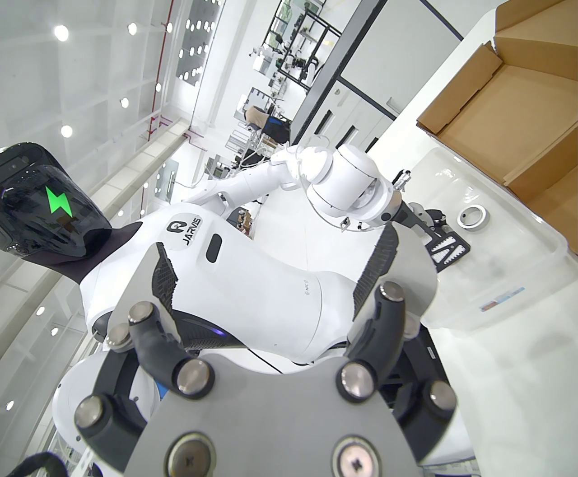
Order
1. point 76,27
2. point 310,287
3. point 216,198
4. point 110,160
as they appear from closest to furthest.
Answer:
point 310,287 → point 216,198 → point 76,27 → point 110,160

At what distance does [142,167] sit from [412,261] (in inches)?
199.03

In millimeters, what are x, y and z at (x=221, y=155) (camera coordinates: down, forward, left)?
(-1759, 4986, 1301)

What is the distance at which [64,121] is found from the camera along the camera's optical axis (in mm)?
2990

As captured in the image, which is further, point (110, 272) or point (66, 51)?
point (66, 51)

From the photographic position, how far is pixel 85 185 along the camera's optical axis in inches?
146.23

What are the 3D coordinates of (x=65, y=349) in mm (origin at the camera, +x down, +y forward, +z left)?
(2155, 3748, 3868)

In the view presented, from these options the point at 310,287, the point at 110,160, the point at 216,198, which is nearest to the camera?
the point at 310,287

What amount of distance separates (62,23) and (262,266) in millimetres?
4254

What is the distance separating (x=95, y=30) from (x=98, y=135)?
61.71 inches

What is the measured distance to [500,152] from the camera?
1.247 ft

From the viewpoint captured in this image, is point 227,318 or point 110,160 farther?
point 110,160

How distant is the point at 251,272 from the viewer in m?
0.434

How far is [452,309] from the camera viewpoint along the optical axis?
368mm

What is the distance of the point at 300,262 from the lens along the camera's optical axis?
8.254 feet

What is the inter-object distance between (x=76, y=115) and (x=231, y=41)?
2.947 meters

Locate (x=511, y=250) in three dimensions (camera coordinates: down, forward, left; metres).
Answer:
(0.030, 0.315, -0.374)

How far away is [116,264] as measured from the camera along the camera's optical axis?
1.206 feet

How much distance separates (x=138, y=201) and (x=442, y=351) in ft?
19.650

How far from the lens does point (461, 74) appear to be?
457mm

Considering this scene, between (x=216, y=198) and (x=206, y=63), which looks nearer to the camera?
(x=216, y=198)

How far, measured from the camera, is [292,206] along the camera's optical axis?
351.8 centimetres

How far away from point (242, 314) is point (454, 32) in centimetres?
122.0
